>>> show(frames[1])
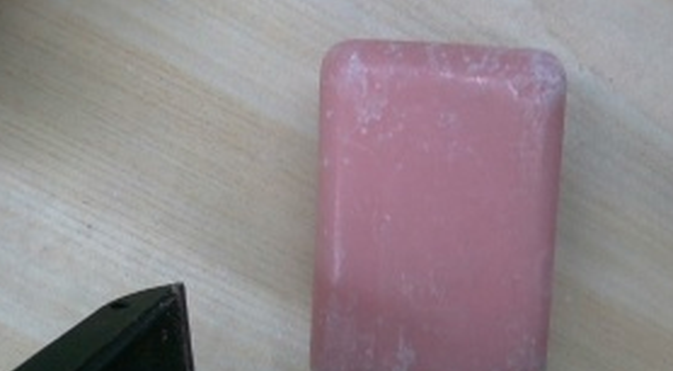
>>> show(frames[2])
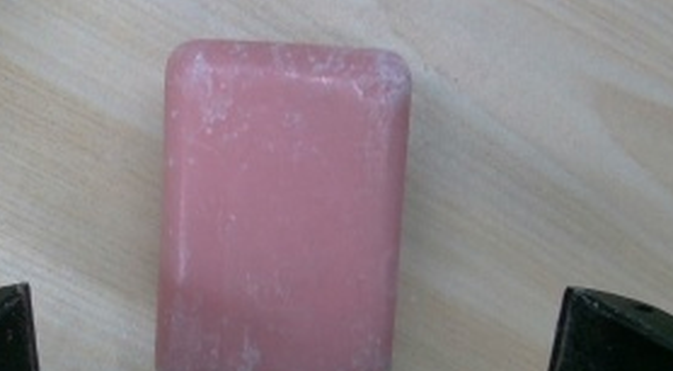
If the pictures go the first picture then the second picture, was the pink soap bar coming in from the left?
No.

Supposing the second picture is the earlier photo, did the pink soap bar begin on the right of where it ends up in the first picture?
No.

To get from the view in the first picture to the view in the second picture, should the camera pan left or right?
Right.

